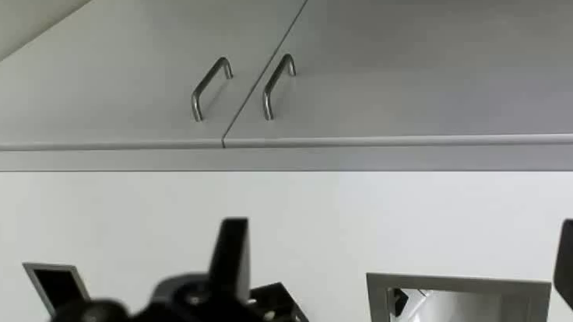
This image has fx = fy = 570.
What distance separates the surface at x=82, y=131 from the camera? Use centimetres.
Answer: 64 centimetres
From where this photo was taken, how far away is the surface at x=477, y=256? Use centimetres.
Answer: 52 centimetres
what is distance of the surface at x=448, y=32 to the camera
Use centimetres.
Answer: 71 centimetres
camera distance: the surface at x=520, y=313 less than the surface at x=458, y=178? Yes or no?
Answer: No
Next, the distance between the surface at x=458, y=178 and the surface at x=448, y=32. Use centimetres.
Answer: 29 centimetres
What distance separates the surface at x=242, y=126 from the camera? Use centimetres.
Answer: 59 centimetres
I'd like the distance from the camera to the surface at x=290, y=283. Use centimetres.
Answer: 60 centimetres
